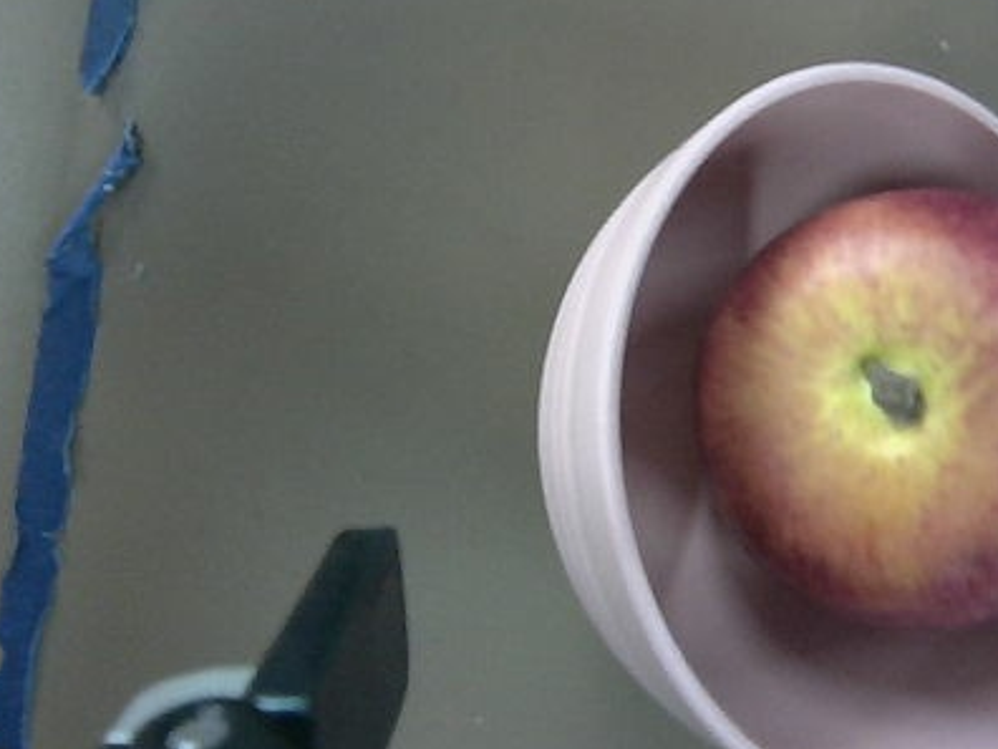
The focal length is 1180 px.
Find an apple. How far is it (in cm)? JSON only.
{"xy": [931, 402], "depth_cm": 19.0}
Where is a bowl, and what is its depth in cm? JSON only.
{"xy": [868, 722], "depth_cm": 20.8}
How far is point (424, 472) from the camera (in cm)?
23.8
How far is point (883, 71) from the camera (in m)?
0.220
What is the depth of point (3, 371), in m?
0.223
